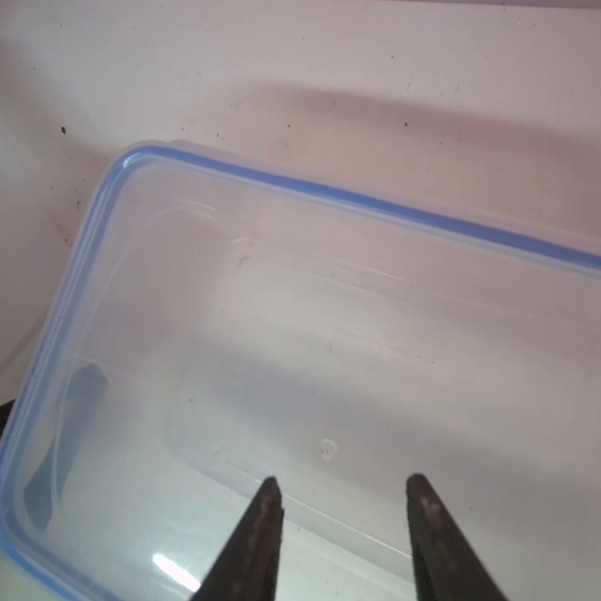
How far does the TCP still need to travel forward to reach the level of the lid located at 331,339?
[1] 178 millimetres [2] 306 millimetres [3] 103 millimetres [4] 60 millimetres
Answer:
[3] 103 millimetres
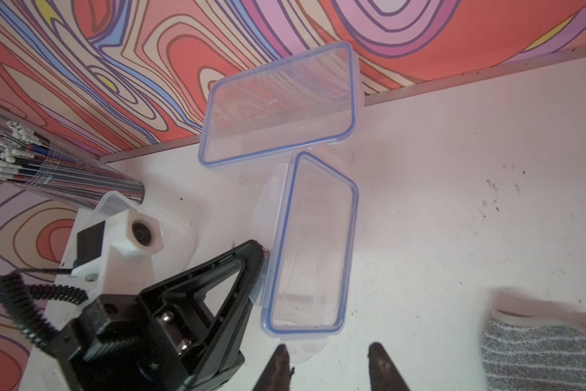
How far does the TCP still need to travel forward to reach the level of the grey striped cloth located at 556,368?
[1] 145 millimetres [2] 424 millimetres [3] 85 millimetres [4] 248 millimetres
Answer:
[3] 85 millimetres
